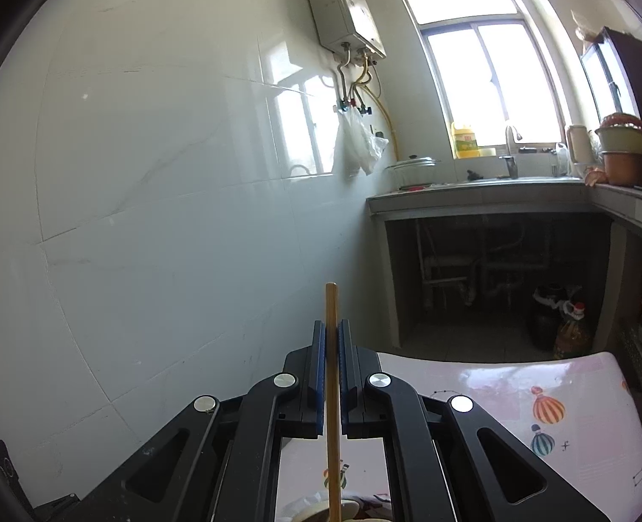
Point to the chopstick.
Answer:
[332,390]

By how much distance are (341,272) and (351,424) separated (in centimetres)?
84.2

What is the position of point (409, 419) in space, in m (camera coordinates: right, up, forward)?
(0.024, -0.043, 0.059)

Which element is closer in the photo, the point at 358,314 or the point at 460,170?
the point at 358,314

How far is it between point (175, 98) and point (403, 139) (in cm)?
129.7

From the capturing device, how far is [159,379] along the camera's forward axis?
39.1cm

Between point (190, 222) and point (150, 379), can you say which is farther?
point (190, 222)

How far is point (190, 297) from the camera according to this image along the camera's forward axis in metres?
0.469

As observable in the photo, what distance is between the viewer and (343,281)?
0.908 meters

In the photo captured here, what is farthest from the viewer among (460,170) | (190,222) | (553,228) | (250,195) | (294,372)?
(460,170)

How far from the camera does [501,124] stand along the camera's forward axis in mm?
1110

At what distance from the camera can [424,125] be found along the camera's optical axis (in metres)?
1.285

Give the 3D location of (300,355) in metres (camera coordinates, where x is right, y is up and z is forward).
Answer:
(-0.008, -0.037, 0.097)

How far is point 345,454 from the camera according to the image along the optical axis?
0.307 metres

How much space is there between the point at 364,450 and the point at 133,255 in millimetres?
493

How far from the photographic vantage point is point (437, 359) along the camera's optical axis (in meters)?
1.072

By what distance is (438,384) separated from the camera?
399 mm

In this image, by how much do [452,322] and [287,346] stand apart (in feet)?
3.529
